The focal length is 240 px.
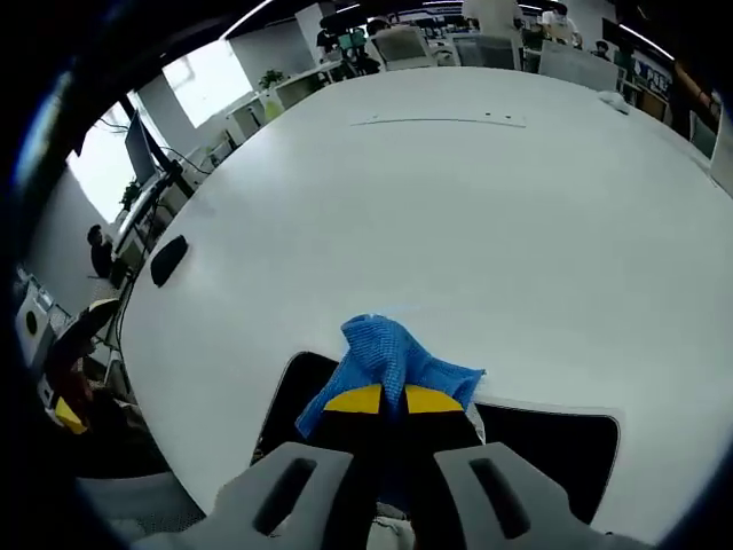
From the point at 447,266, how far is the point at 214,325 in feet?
0.747

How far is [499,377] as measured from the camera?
12.0 cm

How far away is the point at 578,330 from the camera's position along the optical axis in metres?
0.117

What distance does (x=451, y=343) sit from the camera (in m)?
0.141

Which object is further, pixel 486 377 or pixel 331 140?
pixel 331 140

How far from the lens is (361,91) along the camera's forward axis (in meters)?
0.580

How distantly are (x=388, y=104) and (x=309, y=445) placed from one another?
1.832 ft

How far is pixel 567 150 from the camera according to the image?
0.217 metres

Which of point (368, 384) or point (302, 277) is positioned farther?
point (302, 277)

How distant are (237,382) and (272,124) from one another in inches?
32.26

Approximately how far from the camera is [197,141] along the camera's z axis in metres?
2.748

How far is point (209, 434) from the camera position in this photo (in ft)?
0.457

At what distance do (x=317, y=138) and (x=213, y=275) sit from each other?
1.036 ft

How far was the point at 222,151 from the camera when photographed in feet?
10.433

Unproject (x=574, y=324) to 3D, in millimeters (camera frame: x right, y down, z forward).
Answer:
(131, 30, 120)

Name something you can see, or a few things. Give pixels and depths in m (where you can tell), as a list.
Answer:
- mirror (561, 441)
- tabletop (458, 218): 0.194 m

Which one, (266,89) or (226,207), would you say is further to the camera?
(266,89)

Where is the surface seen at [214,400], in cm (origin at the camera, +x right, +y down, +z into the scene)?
(-14.5, 10.7, 15.7)
